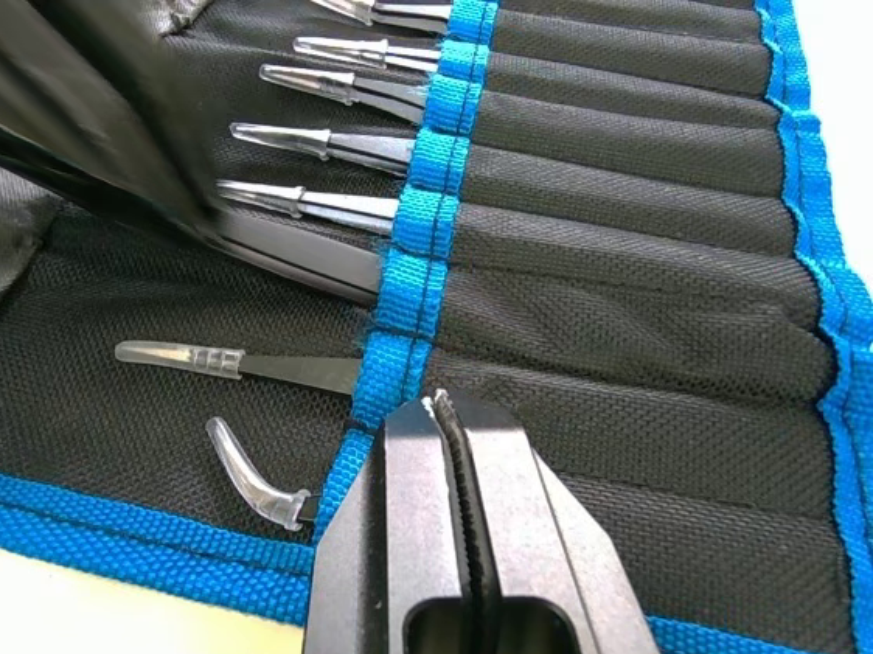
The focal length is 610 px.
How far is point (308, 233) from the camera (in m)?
0.130
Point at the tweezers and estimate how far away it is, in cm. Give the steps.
Pixel: (387, 154)
Edge pixels: (238, 138), (411, 157)
Size in the image = √((411 − 238)² + (157 − 138)²) = 174 px
Physical size ≈ 4.5 cm
Depth = focal length × physical size / size in the image = 610 × 4.5 / 174 = 15.8 cm
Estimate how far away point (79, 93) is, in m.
0.102
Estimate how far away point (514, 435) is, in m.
0.076
